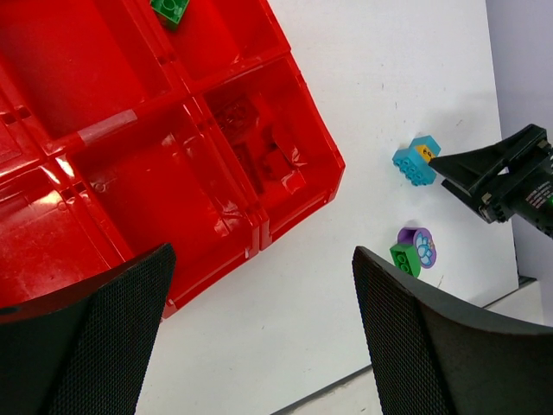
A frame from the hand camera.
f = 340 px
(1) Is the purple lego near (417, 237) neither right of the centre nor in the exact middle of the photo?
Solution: no
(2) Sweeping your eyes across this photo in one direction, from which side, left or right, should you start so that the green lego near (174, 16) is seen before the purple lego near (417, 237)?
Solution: left
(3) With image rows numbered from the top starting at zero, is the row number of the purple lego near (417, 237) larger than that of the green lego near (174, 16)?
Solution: yes
